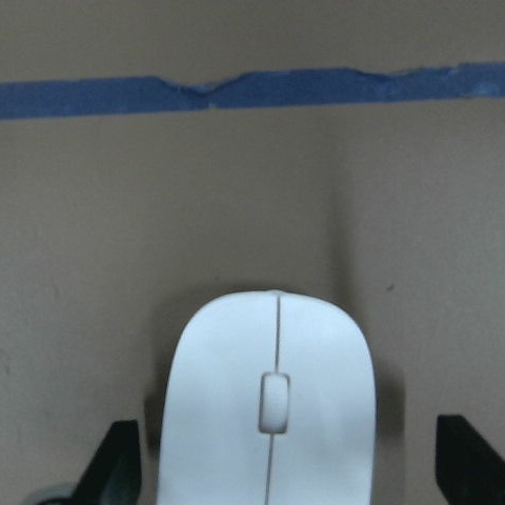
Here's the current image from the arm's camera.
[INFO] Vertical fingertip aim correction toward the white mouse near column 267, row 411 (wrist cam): up
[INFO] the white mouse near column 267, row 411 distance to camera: 0.13 m
